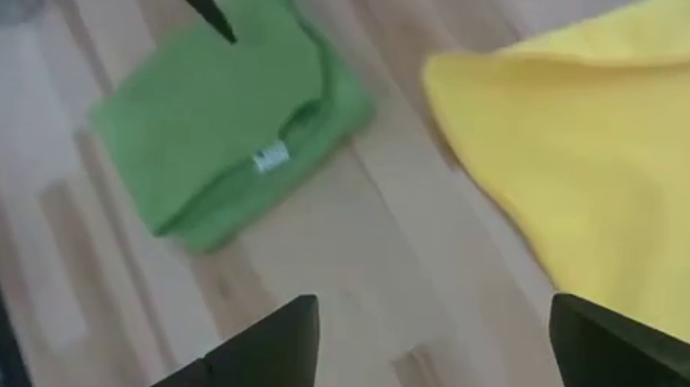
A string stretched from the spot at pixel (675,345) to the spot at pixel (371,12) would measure 11.8 inches.
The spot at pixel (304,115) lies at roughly 13.0 inches from the camera.
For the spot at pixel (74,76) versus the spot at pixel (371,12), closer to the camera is the spot at pixel (371,12).
